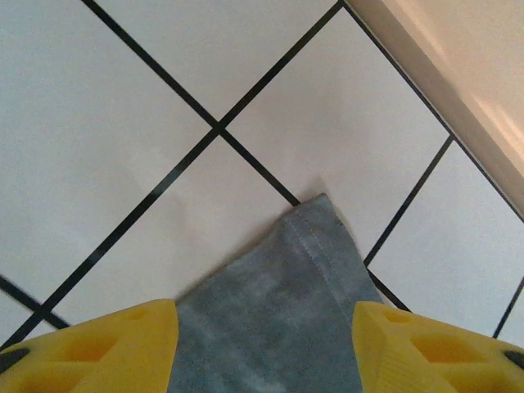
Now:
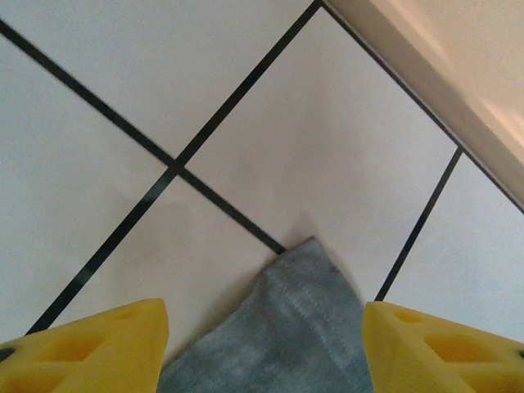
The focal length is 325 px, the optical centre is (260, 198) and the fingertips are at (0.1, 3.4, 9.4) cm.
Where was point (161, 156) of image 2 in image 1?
[207, 118]
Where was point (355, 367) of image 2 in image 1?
[349, 302]
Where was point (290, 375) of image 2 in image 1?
[297, 301]
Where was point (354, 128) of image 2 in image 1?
[364, 110]
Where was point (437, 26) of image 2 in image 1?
[440, 31]
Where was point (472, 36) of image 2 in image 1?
[468, 41]
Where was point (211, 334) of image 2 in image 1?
[238, 261]
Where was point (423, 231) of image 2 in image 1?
[414, 202]
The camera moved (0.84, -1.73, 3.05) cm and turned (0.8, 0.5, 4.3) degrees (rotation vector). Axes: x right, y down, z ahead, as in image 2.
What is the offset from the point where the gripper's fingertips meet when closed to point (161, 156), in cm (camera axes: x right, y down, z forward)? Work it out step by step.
Match in image 1: (207, 118)
Lens distortion: small
With the camera's turn undone = (207, 118) rotated by (-0.8, -0.5, -4.3) degrees = (199, 127)
Parallax in x = 199 − 161 = 38 px
Pixels from centre = 199 − 260 = -61 px
Depth = (focal length × move right − pixels from centre × move ahead) / parallax = (325 × 0.84 − (-61) × 3.05) / 38 = (273 − (-186.05)) / 38 = 459.05 / 38 = 12.1 cm
Right of the camera = (x − centre x) × depth / focal length = (161 − 260) × 12.1 / 325 = -3.7 cm
Down from the camera = (y − centre y) × depth / focal length = (156 − 198) × 12.1 / 325 = -1.6 cm
Offset = (right, down, depth) − fingertips = (-3.7, -1.6, 12.1) − (0.1, 3.4, 9.4) = (-3.8, -5.0, 2.7) cm
Between the fingers? no
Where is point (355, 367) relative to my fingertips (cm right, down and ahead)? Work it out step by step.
Match in image 1: (349, 302)
Lens distortion: small
With the camera's turn undone = (349, 302) rotated by (-0.8, -0.5, -4.3) degrees = (354, 300)
Parallax in y = 300 − 367 = -67 px
Pixels from centre = 300 − 198 = 102 px
Depth = (focal length × move down − pixels from centre × move ahead) / parallax = (325 × (-1.73) − 102 × 3.05) / (-67) = (-562.25 − 311.1) / (-67) = -873.35 / (-67) = 13.0 cm
Right of the camera = (x − centre x) × depth / focal length = (355 − 260) × 13.0 / 325 = 3.8 cm
Down from the camera = (y − centre y) × depth / focal length = (367 − 198) × 13.0 / 325 = 6.8 cm
Offset = (right, down, depth) − fingertips = (3.8, 6.8, 13.0) − (0.1, 3.4, 9.4) = (3.7, 3.4, 3.6) cm
Between the fingers? no
